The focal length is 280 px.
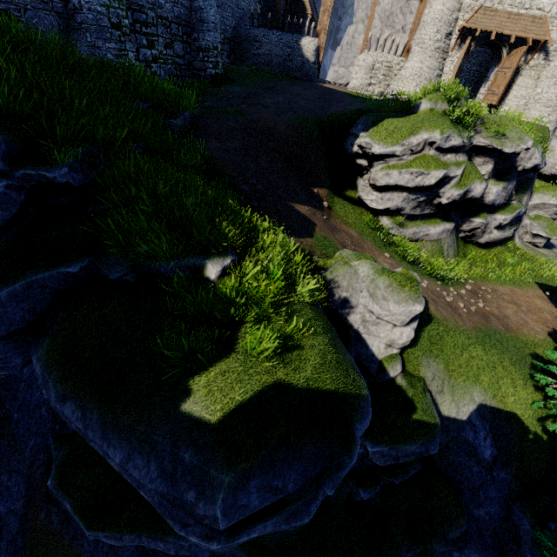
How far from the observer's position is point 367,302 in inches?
324

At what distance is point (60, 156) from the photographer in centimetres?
570

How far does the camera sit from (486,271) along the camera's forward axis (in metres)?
18.3

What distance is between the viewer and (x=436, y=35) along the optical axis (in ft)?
67.1

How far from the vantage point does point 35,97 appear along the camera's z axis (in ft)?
19.9

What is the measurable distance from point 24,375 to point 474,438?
52.9ft

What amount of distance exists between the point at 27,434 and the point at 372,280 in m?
12.2

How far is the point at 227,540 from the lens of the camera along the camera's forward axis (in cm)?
396

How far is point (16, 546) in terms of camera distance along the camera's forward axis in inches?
335

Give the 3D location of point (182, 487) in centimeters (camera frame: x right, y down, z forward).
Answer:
(-137, 299, 397)

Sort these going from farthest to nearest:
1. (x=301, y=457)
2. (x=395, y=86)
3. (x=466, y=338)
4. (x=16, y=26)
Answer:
(x=395, y=86) → (x=466, y=338) → (x=16, y=26) → (x=301, y=457)

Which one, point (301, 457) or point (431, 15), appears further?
point (431, 15)

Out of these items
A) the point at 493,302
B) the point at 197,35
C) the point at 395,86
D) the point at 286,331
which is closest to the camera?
the point at 286,331

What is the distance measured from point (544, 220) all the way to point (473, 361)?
62.2ft

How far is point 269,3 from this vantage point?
29.9m

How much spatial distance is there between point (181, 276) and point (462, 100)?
59.2 feet

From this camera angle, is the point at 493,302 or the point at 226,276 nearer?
the point at 226,276

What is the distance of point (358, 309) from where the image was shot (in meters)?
8.42

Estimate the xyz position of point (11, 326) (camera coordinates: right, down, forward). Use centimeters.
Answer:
(-498, 90, 520)

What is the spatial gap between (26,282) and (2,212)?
4.62ft

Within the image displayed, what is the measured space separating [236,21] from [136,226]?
2874cm

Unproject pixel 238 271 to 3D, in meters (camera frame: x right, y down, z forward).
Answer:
(-0.87, -0.16, 5.98)

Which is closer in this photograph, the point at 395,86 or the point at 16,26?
the point at 16,26
